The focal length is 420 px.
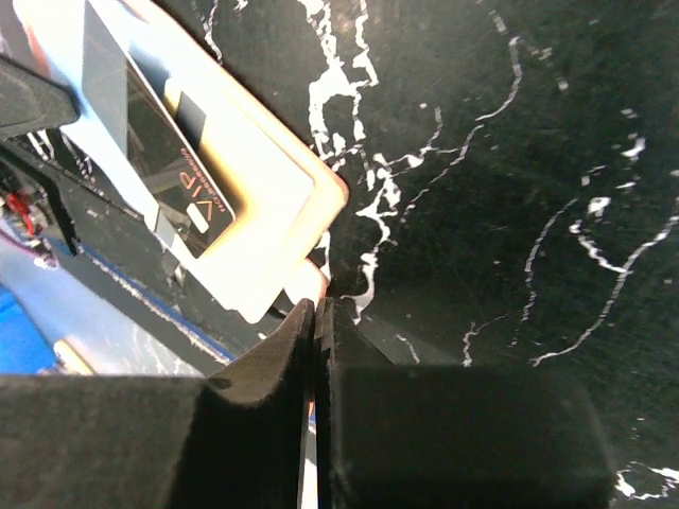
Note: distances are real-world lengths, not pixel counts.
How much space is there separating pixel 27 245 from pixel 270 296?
1.151 feet

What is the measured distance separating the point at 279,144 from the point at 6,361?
2.382ft

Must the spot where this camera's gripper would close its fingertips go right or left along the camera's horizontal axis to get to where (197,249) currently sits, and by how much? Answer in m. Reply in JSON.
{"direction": "left", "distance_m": 0.054}

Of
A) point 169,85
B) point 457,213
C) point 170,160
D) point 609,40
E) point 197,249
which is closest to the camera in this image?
point 609,40

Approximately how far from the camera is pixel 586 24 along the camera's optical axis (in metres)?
0.076

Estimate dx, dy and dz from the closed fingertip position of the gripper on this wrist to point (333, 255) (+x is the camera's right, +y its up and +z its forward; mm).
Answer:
(6, 18, 1)

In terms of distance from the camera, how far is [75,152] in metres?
0.229

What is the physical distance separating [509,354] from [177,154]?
13.2 cm

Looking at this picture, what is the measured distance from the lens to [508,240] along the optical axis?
0.354 ft

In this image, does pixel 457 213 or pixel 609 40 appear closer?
pixel 609 40

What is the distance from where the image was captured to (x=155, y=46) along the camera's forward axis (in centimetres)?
13.0

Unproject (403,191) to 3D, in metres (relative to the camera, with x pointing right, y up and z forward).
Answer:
(0.018, 0.019, 0.118)

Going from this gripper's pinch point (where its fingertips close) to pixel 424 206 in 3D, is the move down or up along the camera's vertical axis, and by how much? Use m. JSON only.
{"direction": "up", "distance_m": 0.031}

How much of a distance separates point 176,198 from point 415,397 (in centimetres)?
15.8

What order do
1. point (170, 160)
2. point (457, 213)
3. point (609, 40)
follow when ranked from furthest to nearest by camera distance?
point (170, 160)
point (457, 213)
point (609, 40)

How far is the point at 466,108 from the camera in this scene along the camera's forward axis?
0.316 ft

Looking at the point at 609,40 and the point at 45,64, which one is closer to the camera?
the point at 609,40

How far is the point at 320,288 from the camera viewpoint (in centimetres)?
16.2

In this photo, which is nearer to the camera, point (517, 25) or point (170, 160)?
point (517, 25)

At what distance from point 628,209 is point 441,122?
0.148 ft

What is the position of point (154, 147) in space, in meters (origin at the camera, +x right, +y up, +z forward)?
(-0.071, 0.042, 0.159)

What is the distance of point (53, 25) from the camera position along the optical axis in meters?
0.163

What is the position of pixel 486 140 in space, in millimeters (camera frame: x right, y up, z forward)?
(34, 28, 97)

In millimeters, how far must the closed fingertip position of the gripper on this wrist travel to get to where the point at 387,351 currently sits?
35

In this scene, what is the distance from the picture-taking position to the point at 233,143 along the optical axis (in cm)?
13.4

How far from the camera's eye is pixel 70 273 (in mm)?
369

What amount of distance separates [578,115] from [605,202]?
20mm
